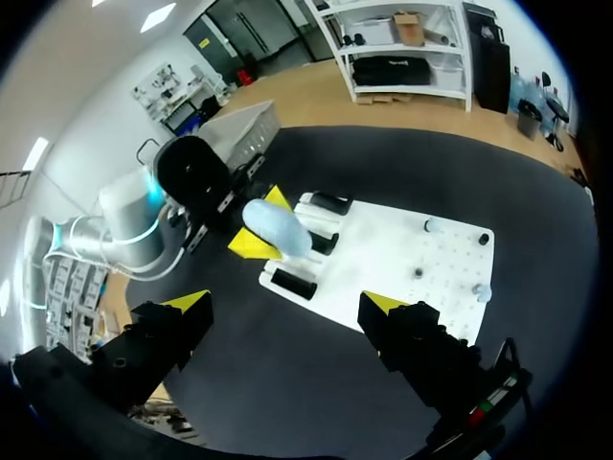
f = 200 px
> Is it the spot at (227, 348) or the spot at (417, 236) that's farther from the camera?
the spot at (227, 348)
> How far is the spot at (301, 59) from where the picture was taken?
Close to 273.8 centimeters.
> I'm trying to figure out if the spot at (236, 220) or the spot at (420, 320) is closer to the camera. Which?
That's the spot at (420, 320).
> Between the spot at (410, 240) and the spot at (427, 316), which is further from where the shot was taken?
I think the spot at (410, 240).
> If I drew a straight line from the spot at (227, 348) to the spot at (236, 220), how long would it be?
I get 19.8 centimeters.
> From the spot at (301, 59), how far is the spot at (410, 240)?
~387.5 centimeters
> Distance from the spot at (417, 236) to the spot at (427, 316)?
I get 18.3 centimeters.
